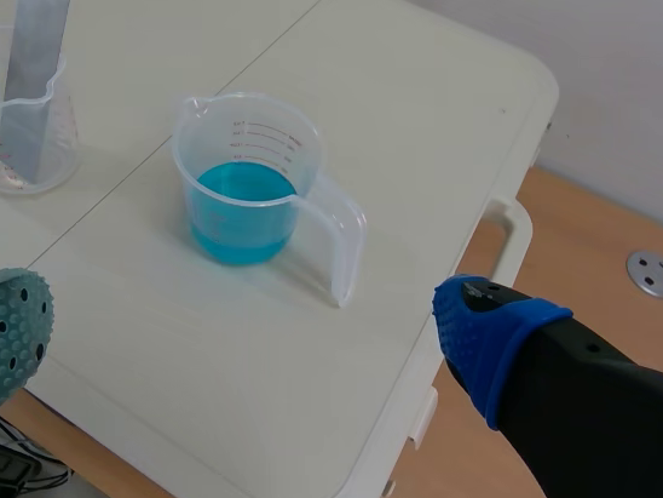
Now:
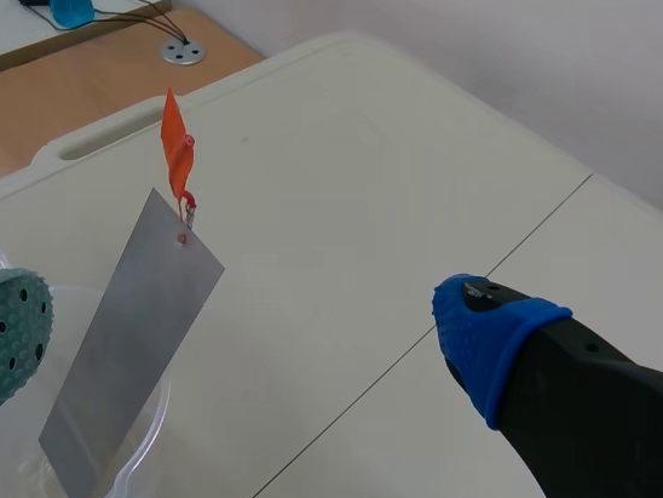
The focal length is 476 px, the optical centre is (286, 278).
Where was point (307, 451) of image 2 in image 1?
[169, 138]
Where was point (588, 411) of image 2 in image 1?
on the gripper
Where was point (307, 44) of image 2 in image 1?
out of view
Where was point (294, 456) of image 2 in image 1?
[161, 142]
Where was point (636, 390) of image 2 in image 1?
on the gripper
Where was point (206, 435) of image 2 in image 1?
[103, 142]
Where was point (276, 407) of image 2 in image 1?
[145, 122]
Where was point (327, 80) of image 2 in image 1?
out of view
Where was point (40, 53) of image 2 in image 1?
out of view
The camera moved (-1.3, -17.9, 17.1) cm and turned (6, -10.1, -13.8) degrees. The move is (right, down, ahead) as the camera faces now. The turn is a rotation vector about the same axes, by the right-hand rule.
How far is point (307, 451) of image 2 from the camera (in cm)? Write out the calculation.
Match in image 1: (169, 138)
Lens distortion: small
Corrected for the turn = (169, 138) rotated by (-6, 10.1, 13.8) degrees = (285, 180)
Parallax in y = 180 - 451 = -271 px
Pixels from centre = 180 - 278 = -98 px
Depth = (focal length · move down - pixels from centre · move ahead) / parallax = (476 · (-17.9) - (-98) · 17.1) / (-271) = (-8520.4 - (-1675.8)) / (-271) = -6844.6 / (-271) = 25.3 cm
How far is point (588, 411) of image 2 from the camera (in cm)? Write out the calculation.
Match in image 1: it moves with the camera, so can't triangulate
Depth by eye ≈ 7.1 cm
